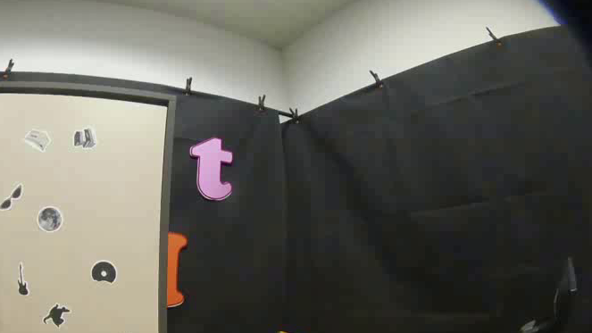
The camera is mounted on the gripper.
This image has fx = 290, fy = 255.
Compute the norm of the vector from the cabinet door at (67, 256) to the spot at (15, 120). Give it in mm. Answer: 323 millimetres
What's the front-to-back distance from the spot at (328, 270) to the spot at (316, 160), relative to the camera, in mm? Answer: Around 214 millimetres deeper.
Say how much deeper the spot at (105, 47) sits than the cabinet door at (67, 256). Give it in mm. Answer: Something like 993 millimetres.
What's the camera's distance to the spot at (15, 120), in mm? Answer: About 336 millimetres from the camera.
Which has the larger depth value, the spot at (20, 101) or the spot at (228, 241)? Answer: Farther: the spot at (228, 241)
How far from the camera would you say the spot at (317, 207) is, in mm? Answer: Roughly 1108 millimetres.
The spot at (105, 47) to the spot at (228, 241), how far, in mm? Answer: I'd say 1489 millimetres.
